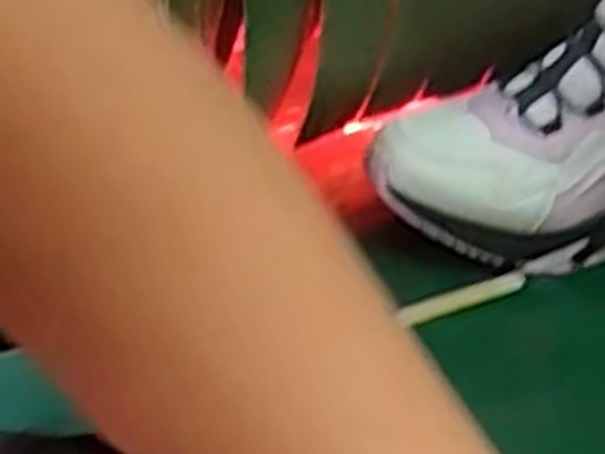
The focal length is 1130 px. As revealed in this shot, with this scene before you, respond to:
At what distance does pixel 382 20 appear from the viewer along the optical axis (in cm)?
62.3

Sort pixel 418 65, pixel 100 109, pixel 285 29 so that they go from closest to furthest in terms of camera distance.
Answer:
pixel 100 109 → pixel 285 29 → pixel 418 65

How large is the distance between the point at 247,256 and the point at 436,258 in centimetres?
41.4

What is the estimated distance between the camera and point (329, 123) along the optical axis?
2.148 ft

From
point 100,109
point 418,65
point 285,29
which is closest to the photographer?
point 100,109

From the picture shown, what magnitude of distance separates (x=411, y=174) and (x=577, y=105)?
9.8 centimetres

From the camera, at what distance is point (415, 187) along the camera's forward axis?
0.605 meters

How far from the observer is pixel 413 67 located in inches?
26.27

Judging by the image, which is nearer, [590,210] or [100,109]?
[100,109]

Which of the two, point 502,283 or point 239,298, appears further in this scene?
point 502,283

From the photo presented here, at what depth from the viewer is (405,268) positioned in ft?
1.955

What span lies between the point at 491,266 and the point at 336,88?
13.2 cm

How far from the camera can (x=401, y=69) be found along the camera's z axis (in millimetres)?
662

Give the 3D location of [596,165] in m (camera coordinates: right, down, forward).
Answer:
(0.160, -0.034, 0.614)

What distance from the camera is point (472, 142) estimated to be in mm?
612

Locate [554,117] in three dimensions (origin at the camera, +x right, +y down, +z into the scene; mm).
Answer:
(137, -60, 613)

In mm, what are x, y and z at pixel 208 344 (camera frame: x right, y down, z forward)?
(-17, 21, 204)

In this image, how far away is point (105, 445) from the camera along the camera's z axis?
0.205m

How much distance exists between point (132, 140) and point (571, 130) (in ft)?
1.486

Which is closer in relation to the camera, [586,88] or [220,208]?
[220,208]

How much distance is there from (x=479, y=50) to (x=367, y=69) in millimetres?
89

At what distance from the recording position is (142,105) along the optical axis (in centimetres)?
19.0

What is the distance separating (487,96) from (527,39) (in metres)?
0.089
